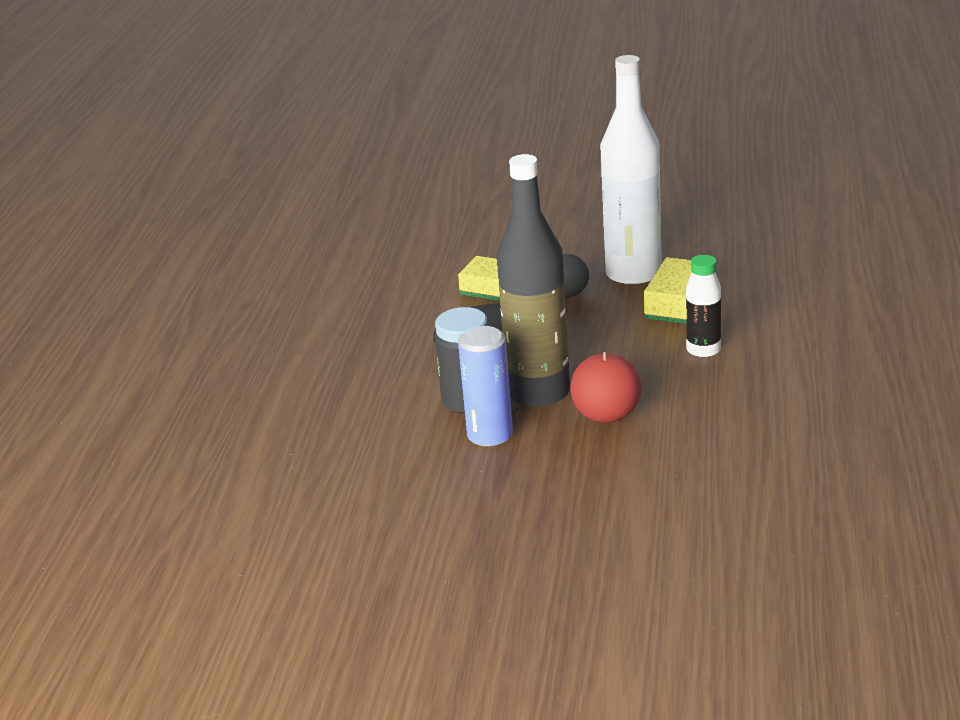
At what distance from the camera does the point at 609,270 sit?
6.898ft

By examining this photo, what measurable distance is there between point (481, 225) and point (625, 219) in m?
0.299

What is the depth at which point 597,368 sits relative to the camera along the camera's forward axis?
1.776m

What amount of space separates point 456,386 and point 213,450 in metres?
0.294

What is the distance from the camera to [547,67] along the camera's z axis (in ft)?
9.162

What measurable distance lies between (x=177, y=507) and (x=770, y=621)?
0.664 m

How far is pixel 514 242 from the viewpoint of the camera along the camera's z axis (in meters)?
1.757

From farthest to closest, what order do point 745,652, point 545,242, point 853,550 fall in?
point 545,242
point 853,550
point 745,652

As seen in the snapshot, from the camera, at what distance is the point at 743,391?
1846 mm

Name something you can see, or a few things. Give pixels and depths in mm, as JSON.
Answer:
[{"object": "can", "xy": [485, 385], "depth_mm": 1741}]

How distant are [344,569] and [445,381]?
0.304 metres

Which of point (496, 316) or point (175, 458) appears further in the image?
point (496, 316)

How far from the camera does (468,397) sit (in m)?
1.760

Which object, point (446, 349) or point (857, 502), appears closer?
point (857, 502)

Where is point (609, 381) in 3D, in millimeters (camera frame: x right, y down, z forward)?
(146, 24, 1767)

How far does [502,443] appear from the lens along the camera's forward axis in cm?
179.2

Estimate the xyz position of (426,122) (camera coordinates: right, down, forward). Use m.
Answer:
(-0.090, -0.398, 2.619)

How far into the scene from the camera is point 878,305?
1.992 meters
